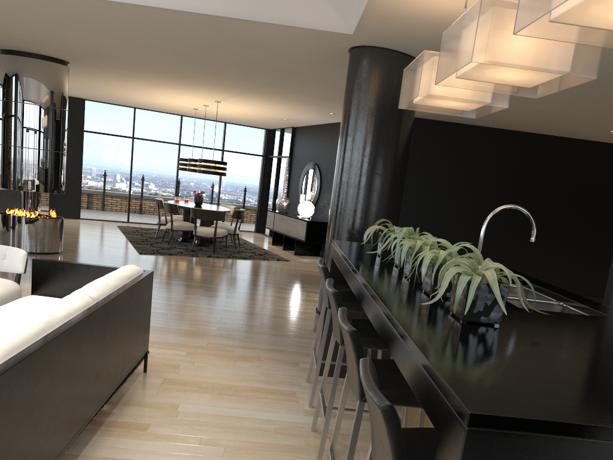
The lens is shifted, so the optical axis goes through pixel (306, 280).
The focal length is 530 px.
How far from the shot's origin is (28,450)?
1.98 metres

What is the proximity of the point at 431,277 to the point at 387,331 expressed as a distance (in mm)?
475

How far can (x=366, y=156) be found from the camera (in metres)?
4.90

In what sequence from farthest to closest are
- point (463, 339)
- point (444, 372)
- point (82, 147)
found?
point (82, 147), point (463, 339), point (444, 372)

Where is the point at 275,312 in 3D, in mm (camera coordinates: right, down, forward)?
(-348, 364, 5963)

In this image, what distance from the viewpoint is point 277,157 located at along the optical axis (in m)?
13.3

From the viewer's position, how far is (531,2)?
5.47 ft

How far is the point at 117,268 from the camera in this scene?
362 centimetres

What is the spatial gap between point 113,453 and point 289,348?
222cm

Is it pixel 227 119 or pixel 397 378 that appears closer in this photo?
pixel 397 378

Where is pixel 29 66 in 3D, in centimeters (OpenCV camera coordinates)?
(-372, -287, 709)

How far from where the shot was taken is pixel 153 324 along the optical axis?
4.96 meters

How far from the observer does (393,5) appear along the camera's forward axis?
3.63m

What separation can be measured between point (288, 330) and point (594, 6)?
13.6 feet

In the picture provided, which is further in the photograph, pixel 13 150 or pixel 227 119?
pixel 227 119

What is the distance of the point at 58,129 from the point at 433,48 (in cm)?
543

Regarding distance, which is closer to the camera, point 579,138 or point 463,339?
point 463,339

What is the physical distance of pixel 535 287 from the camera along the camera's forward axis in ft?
9.67

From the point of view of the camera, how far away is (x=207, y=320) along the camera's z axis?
5322 millimetres

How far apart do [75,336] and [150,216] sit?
11367mm

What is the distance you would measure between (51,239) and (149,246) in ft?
6.70

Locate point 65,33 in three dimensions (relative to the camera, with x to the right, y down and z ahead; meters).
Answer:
(-2.59, -2.66, 5.69)

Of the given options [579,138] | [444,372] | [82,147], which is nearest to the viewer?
[444,372]
